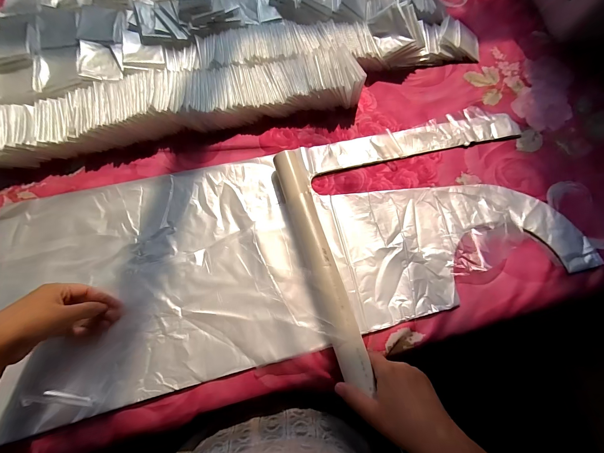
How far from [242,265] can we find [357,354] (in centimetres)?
19.3

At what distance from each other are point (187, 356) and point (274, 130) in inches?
14.77

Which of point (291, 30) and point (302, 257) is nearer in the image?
point (302, 257)

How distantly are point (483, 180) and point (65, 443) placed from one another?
27.67 inches

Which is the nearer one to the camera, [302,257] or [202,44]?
[302,257]

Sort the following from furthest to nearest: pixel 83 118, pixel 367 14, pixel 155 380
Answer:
pixel 367 14, pixel 83 118, pixel 155 380

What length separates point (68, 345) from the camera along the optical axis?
1.089 feet

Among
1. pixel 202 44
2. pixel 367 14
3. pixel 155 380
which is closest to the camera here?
pixel 155 380

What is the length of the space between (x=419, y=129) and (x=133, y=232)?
0.510 m

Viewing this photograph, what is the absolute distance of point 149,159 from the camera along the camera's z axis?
17.47 inches

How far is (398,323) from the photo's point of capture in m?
0.372

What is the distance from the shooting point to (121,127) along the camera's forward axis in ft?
1.349

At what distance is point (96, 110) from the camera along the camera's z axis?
1.336 feet

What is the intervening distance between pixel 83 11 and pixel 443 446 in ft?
2.681

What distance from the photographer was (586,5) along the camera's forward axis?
520 mm

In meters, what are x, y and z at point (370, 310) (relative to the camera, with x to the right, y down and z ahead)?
(0.098, 0.119, 0.376)

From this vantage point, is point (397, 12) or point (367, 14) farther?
point (367, 14)

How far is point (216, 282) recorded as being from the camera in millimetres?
376

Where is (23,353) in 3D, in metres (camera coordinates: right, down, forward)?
(-0.291, 0.133, 0.278)

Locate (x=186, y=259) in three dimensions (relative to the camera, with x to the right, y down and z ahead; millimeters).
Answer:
(-169, 48, 387)

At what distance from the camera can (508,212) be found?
413 mm

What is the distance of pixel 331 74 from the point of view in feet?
1.484

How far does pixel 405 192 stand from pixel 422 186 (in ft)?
0.110
